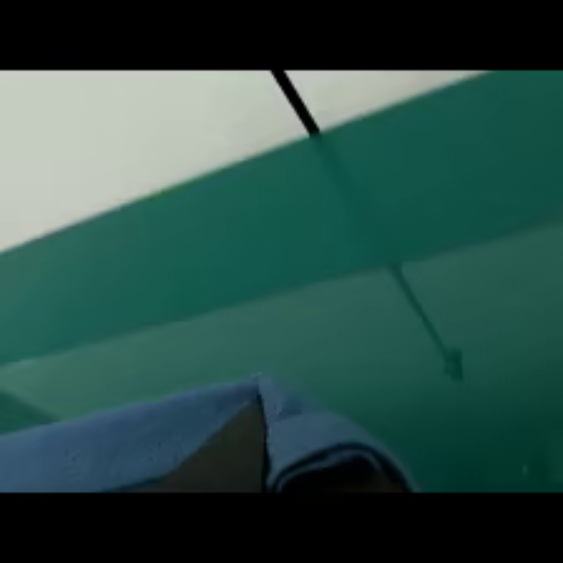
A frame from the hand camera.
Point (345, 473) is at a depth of 11.3 cm.
